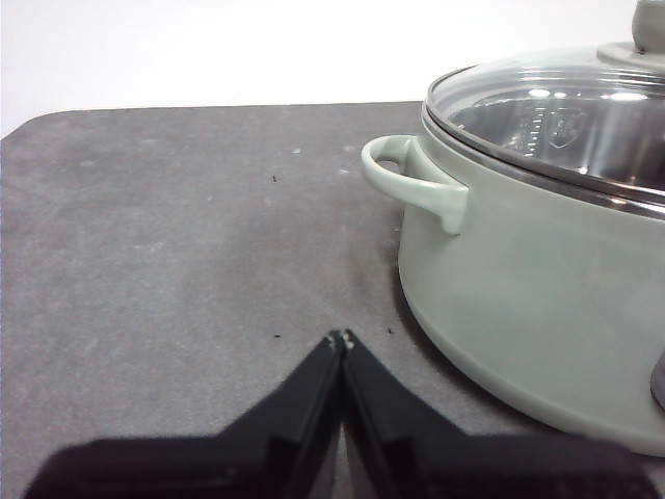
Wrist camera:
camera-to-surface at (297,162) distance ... 541 mm
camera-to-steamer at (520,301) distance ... 208 mm
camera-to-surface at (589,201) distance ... 175 mm
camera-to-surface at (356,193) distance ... 476 mm
